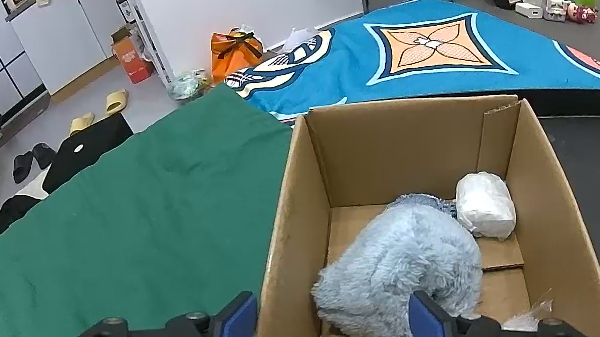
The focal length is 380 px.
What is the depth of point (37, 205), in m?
0.435
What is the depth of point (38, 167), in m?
1.438
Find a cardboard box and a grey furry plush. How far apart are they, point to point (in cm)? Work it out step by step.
Cardboard box: at (354, 157), depth ~ 26.7 cm
Grey furry plush: at (410, 248), depth ~ 17.6 cm
Gap across the image ~ 5.9 cm
Depth gap = 26.7 - 17.6 = 9.1 cm
Distance = sqrt(gap across the image**2 + depth gap**2) = sqrt(5.9**2 + 9.1**2) = 10.8 cm
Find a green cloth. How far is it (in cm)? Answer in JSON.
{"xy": [163, 230], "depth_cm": 35.2}
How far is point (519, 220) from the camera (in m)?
0.237
